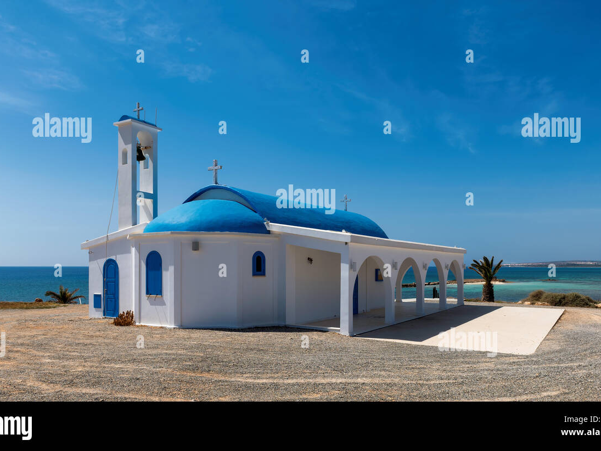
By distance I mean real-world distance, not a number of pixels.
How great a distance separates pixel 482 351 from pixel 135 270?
36.5ft

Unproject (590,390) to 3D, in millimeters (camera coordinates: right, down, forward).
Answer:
(4772, 2714, 6913)

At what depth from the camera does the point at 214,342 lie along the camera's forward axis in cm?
1114

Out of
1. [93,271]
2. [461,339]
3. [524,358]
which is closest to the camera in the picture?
[524,358]

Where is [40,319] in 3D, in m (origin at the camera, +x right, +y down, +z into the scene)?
(-10.21, 3.71, 16.75)

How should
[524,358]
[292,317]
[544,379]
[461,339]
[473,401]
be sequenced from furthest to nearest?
[292,317] > [461,339] > [524,358] > [544,379] > [473,401]

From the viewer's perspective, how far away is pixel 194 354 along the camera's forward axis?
964 cm

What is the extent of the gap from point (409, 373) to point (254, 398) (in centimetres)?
323

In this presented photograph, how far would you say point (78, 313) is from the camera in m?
19.5

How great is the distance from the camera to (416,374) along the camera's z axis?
795cm

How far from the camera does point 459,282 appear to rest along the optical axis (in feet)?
73.5

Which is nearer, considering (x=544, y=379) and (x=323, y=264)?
(x=544, y=379)

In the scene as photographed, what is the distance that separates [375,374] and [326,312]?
8.60 metres

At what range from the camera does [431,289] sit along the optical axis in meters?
69.7

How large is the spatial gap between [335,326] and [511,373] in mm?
6875

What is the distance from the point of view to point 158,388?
6.86 m

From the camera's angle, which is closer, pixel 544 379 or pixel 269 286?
pixel 544 379

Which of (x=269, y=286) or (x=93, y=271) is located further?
(x=93, y=271)

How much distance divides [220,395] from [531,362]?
6793 mm

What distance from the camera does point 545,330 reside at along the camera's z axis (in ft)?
47.1

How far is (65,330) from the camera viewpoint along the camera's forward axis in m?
13.6

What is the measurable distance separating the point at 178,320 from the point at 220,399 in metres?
7.86

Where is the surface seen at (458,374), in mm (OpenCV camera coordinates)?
(2986, 2823, 7963)
